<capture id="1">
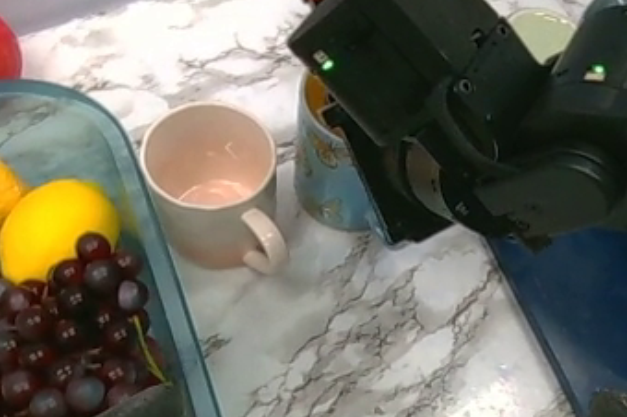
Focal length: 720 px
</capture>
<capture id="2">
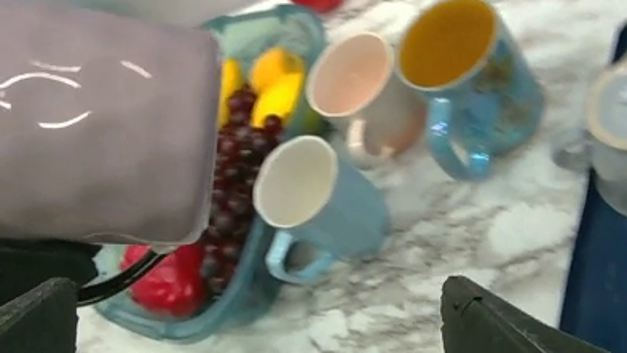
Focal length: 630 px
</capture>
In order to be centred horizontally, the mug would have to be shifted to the left.
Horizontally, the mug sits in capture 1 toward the left.
